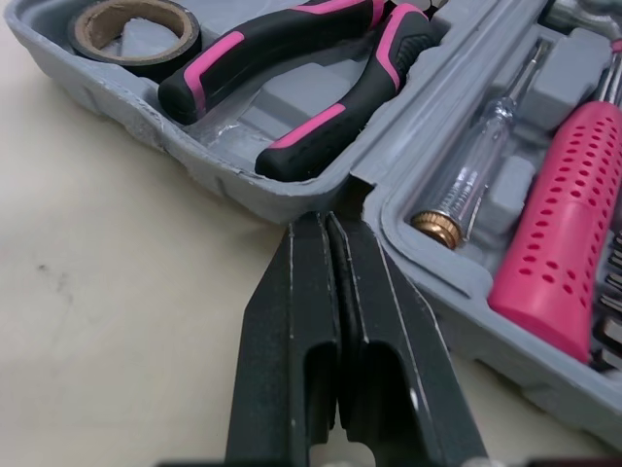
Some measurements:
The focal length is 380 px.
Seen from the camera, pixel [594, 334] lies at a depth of 0.093 m.
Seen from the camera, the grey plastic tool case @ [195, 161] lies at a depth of 0.103 m.
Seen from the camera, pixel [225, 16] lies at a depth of 0.140 m.
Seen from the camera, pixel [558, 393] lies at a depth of 0.080 m.
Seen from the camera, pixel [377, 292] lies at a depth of 0.062 m.
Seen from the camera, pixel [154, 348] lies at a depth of 0.091 m.
